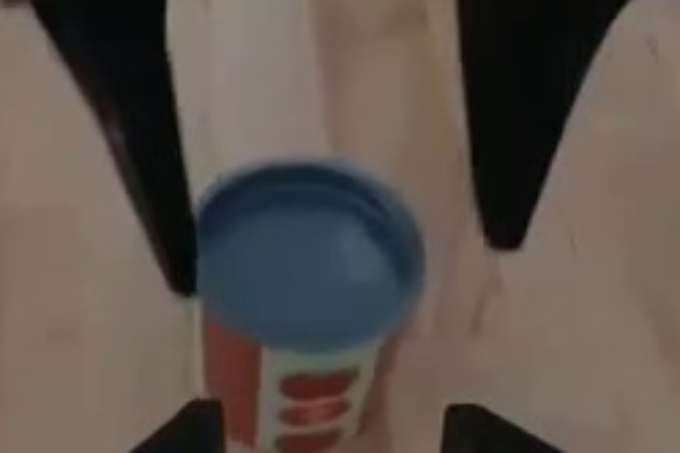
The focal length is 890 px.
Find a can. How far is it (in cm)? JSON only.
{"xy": [309, 238], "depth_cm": 23.4}
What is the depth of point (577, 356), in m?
0.284
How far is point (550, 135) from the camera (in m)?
0.204
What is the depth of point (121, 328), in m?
0.283
